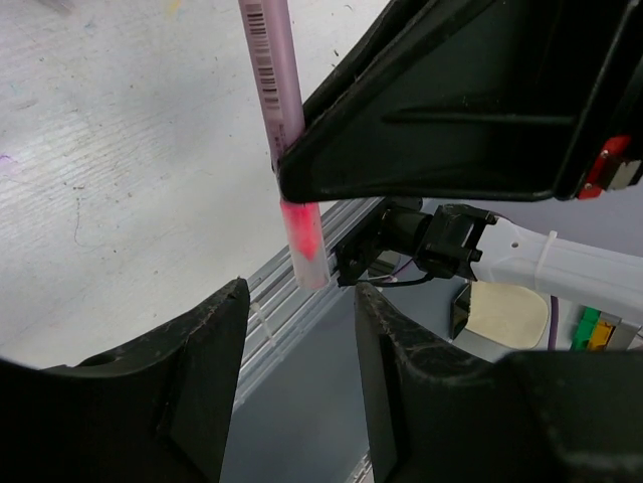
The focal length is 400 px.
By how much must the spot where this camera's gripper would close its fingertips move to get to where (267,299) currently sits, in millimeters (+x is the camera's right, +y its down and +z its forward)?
(-45, 42, 279)

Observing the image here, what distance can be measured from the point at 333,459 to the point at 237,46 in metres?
0.641

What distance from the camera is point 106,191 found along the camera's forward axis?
10.43 inches

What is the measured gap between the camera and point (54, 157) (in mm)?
236

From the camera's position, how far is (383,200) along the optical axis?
53.9 centimetres

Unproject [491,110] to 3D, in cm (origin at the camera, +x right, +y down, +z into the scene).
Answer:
(4.9, -3.8, 10.9)

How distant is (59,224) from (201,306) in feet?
0.621

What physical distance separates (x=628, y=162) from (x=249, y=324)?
0.359 metres

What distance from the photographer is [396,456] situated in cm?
7.3

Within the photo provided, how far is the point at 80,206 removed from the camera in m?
0.255

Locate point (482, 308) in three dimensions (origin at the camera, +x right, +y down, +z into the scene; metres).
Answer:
(0.985, 0.367, 2.294)

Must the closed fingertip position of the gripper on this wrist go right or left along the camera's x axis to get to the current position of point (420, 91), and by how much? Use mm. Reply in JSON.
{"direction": "right", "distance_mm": 33}

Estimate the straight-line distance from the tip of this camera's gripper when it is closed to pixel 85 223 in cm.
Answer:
18.7

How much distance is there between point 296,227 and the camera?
131 mm

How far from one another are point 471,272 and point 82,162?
39.0 cm

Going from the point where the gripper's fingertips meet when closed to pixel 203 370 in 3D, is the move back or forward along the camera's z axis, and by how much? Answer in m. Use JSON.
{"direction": "back", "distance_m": 0.055}

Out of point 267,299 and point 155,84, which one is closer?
point 155,84

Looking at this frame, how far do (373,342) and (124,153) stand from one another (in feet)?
0.776

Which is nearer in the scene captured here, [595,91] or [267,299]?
[595,91]

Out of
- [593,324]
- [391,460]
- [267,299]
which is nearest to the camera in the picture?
[391,460]

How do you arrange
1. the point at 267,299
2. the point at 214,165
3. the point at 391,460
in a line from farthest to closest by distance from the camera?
the point at 267,299
the point at 214,165
the point at 391,460

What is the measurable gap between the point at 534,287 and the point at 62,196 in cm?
43.1

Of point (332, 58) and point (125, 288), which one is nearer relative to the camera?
point (125, 288)

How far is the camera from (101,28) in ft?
0.773

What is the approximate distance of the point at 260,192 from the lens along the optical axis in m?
0.370

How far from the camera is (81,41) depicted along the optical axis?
230mm

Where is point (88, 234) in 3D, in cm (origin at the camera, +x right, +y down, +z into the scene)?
(-15.2, -0.7, 26.4)
